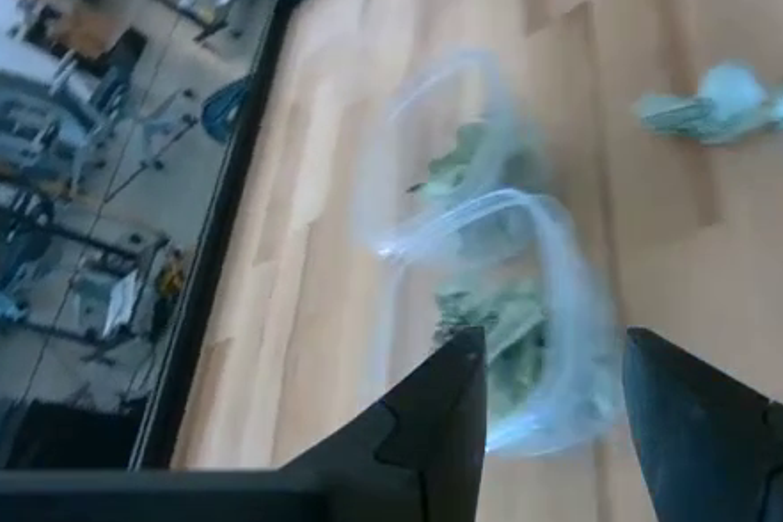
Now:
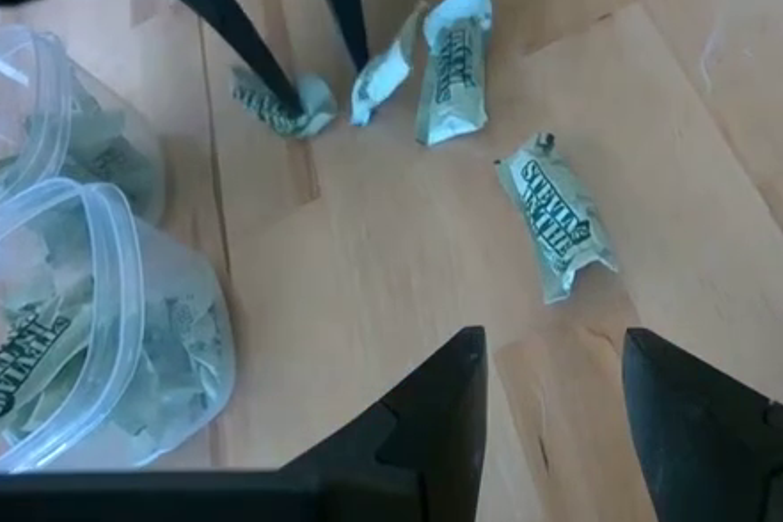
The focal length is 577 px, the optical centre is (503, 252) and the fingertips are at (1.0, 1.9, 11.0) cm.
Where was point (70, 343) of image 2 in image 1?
[500, 337]
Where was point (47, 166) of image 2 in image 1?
[486, 173]
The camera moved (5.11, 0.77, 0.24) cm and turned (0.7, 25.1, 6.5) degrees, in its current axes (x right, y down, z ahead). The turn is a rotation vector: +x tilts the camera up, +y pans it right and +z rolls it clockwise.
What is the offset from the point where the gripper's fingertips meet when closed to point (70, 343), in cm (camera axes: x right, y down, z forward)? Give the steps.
Same point in image 1: (500, 337)
Lens distortion: small
With the camera's turn undone = (500, 337) rotated by (-0.7, -25.1, -6.5) degrees = (241, 369)
Parallax in x = 241 - 70 = 171 px
Pixels from centre = 241 - 503 = -262 px
Depth = (focal length * move right - pixels from centre * move ahead) / parallax = (577 * 5.11 - (-262) * 0.24) / 171 = (2948.47 - (-62.88)) / 171 = 3011.35 / 171 = 17.6 cm
Right of the camera ~ -13.4 cm
Down from the camera ~ 2.8 cm
Offset = (right, down, depth) - fingertips = (-13.4, 2.8, 17.6) - (1.0, 1.9, 11.0) = (-14.4, 0.9, 6.6) cm
Between the fingers? no
